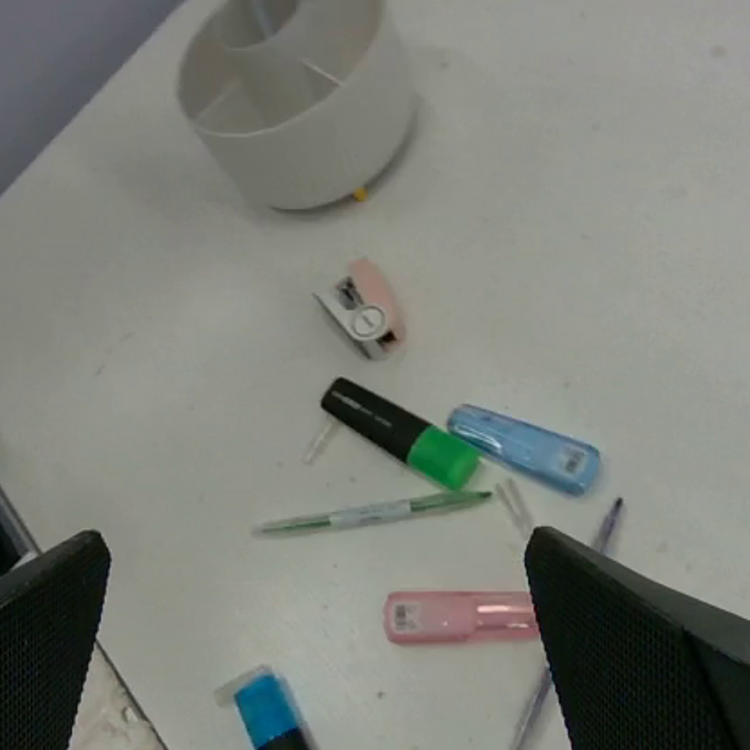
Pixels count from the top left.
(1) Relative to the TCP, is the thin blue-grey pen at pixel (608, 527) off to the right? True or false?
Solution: true
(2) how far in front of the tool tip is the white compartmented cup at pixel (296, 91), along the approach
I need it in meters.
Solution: about 0.374 m
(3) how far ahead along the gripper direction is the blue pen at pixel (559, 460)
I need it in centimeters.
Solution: about 14.7 cm
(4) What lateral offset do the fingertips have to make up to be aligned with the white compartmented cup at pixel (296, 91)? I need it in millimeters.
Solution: 17 mm left
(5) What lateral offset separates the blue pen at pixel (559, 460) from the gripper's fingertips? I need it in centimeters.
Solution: 12.3 cm right
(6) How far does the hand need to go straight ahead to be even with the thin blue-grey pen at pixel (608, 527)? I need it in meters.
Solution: about 0.115 m
